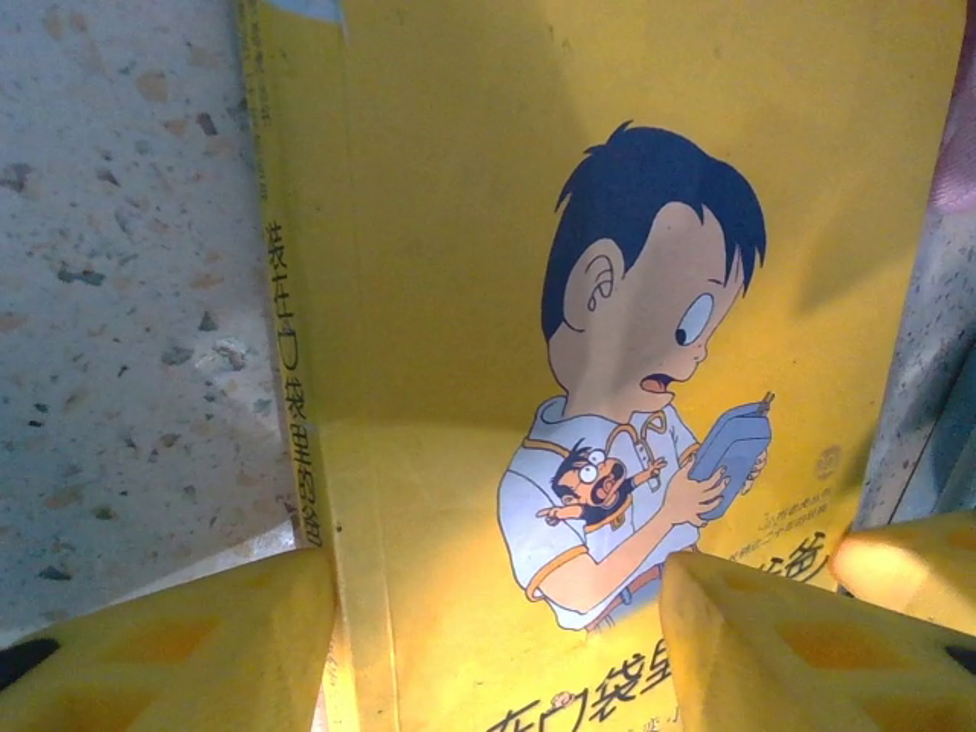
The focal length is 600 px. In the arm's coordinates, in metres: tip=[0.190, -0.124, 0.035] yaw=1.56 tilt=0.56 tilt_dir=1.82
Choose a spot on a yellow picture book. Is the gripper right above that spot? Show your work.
Yellow picture book: at (458, 276)
Spot straight below the gripper: (457, 539)
Offset right in the image: about 0.001 m
Offset up in the image: about 0.046 m
Image right, in the arm's axes = (cos(yaw), sin(yaw)) = (cos(1.56), sin(1.56)) = (0.011, 1.000)
Image up, in the arm's axes = (-sin(yaw), cos(yaw)) = (-1.000, 0.011)
Move = offset right * image right + offset up * image up = 0.001 * (0.011, 1.000) + 0.046 * (-1.000, 0.011) = (-0.046, 0.002) m
New position = tip + move = (0.190, -0.124) + (-0.046, 0.002) = (0.144, -0.122) m
Distance to move = sqrt((-0.046)^2 + 0.002^2) = 0.046 m
Lined up (within 0.02 m)? 0.046 >= 0.02, so no
